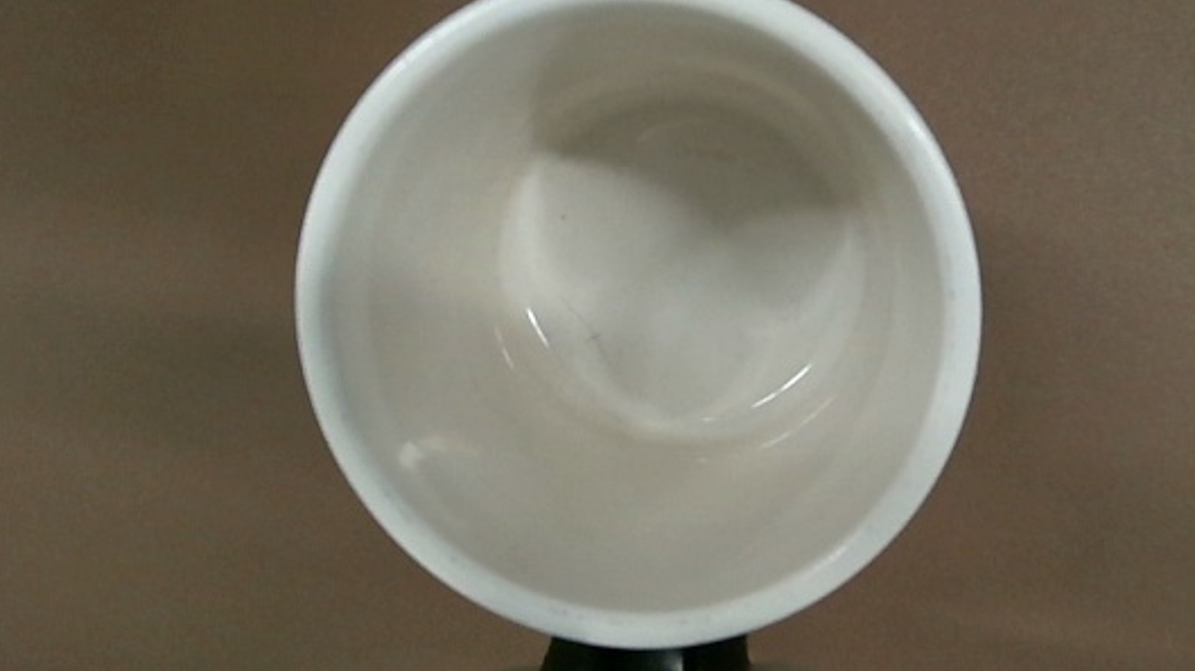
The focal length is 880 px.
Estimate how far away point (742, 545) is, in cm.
14.2
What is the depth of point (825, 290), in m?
0.195
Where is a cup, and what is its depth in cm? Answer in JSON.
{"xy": [642, 281], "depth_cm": 19.8}
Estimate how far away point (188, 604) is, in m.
0.219
